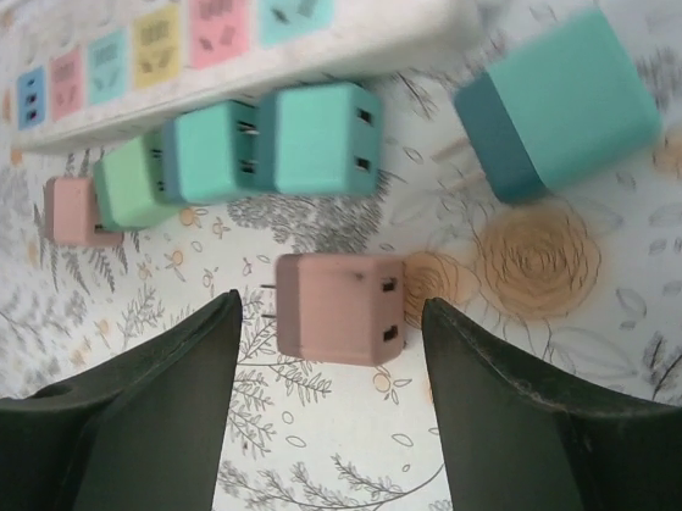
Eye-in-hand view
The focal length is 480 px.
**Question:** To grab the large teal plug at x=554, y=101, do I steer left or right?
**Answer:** right

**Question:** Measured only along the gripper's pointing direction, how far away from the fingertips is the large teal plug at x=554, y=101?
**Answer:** 3.3 cm

